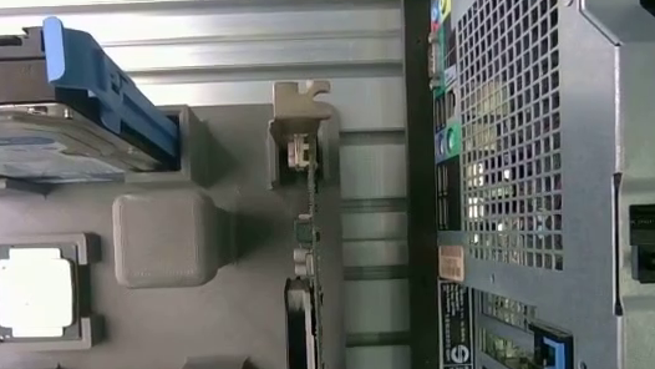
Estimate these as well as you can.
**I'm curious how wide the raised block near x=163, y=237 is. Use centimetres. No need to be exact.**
roughly 3 centimetres

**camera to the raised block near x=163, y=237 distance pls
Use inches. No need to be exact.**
roughly 6 inches

